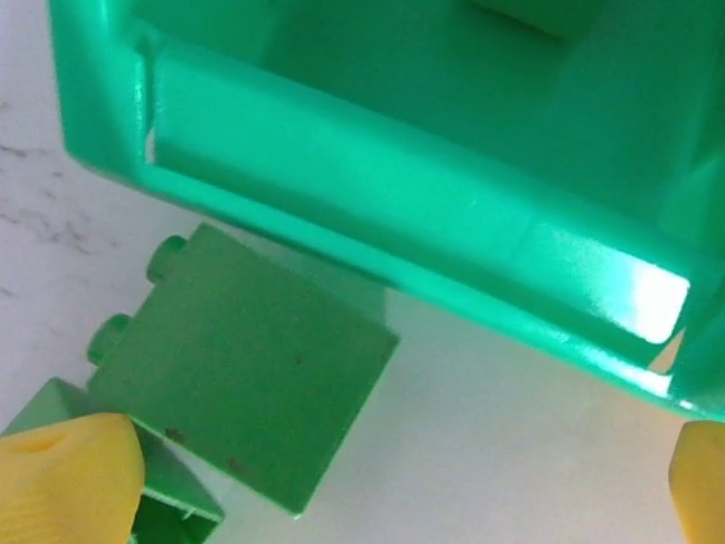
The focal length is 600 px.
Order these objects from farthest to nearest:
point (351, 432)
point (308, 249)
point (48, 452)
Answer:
1. point (351, 432)
2. point (308, 249)
3. point (48, 452)

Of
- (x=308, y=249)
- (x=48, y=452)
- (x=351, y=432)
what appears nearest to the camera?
(x=48, y=452)

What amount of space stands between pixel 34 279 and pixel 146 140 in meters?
0.053

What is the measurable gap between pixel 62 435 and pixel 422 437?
6.7 cm

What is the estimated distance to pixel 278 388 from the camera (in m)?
0.093

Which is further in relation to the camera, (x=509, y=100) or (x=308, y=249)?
(x=509, y=100)

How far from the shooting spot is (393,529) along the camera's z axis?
0.122 meters

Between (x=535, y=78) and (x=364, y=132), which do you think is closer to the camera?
(x=364, y=132)

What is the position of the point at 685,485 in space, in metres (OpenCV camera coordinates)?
(0.050, 0.033, 0.089)

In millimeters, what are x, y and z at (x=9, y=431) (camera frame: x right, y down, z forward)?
(-62, 28, 110)

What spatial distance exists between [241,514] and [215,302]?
5.1cm

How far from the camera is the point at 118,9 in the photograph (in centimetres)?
8.5

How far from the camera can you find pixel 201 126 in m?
0.094

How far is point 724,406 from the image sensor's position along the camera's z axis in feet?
0.299

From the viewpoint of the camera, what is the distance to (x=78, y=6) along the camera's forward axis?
0.084 m

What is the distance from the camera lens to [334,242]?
0.323 feet

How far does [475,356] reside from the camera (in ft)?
0.417

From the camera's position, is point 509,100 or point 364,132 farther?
point 509,100

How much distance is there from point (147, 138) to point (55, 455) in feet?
0.158

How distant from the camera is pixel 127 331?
95 mm

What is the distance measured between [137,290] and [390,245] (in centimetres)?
6.3

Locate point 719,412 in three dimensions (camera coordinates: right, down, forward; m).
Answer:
(0.057, 0.023, 0.092)

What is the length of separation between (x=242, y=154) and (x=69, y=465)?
0.050 meters
